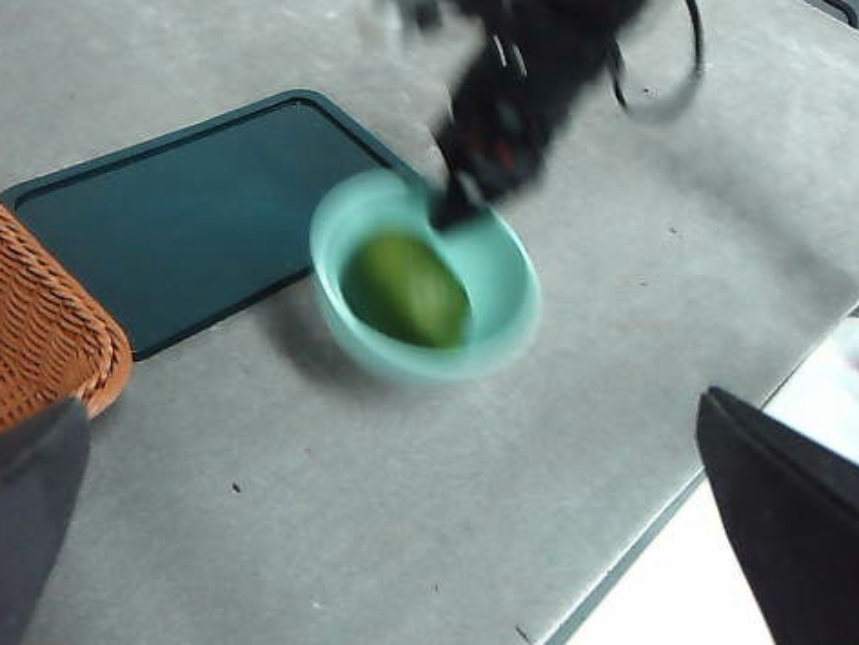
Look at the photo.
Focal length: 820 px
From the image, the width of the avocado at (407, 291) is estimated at 8 cm.
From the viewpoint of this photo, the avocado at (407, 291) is 46 cm away.
